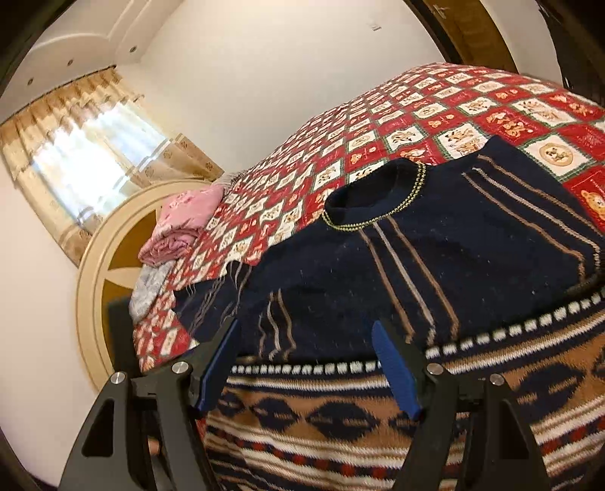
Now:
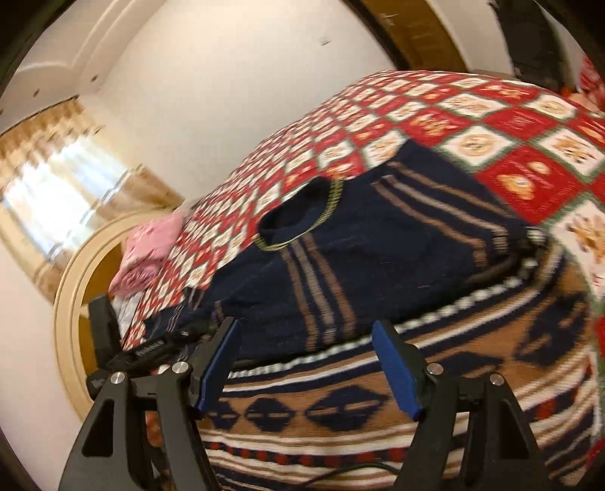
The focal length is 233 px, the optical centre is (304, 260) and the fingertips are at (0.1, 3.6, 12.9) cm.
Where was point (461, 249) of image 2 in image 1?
[565, 260]
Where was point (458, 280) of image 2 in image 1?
[557, 290]
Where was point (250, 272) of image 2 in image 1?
[318, 252]
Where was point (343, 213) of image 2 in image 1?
[428, 201]
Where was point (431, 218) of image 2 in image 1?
[529, 222]
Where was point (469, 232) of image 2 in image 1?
[568, 244]
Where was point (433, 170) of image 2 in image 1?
[526, 172]
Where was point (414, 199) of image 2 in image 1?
[511, 199]
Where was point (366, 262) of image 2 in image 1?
[461, 259]
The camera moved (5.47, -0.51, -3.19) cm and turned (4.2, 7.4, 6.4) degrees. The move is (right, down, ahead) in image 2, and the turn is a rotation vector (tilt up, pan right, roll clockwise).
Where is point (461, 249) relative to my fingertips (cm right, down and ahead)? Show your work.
In image 1: (565, 260)
Lens distortion: too large to triangulate
Depth by eye ≈ 14.5 cm
Right of the camera ≈ 11.7 cm
Down from the camera ≈ -0.8 cm
Offset = (right, down, depth) - fingertips = (11.7, -0.8, 14.5) - (0.1, 3.6, 12.9) = (11.6, -4.4, 1.6) cm
Would the fingertips close on that exact spot? no
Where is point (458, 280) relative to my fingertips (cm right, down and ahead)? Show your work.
In image 1: (557, 290)
Lens distortion: too large to triangulate
Depth by eye ≈ 13.8 cm
Right of the camera ≈ 10.8 cm
Down from the camera ≈ 1.5 cm
Offset = (right, down, depth) - fingertips = (10.8, 1.5, 13.8) - (0.1, 3.6, 12.9) = (10.7, -2.1, 0.9) cm
Would the fingertips close on that exact spot? no
